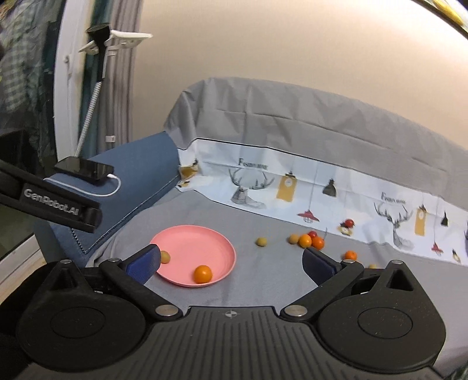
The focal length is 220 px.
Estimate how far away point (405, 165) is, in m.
0.70
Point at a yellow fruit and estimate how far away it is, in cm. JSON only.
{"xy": [260, 242], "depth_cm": 57.1}
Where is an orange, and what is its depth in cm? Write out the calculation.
Position in the image: (202, 275)
Edges: (193, 274), (212, 274)
Apparent span = 212 − 193 = 19 px
Actual span ≈ 3.8 cm
Depth = focal length × actual span / apparent span = 220 × 3.8 / 19 = 44.0 cm
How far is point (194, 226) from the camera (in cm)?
56.1
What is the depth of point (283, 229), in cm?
64.9
